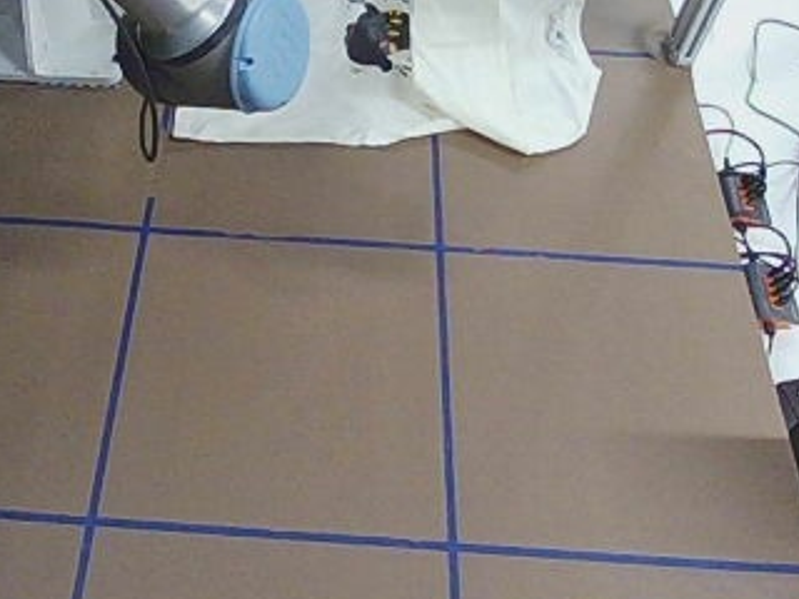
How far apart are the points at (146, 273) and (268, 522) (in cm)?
37.4
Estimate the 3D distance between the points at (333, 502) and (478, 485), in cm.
16.6
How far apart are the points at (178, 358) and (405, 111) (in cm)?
52.5
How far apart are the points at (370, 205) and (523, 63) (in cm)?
38.1
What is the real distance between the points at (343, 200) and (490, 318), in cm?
26.3
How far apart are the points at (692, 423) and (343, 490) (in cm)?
42.6
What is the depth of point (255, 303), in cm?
118.4
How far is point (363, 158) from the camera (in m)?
1.329
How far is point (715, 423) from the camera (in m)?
1.090
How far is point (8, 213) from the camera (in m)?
1.269
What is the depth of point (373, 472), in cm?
105.7
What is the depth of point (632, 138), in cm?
135.7
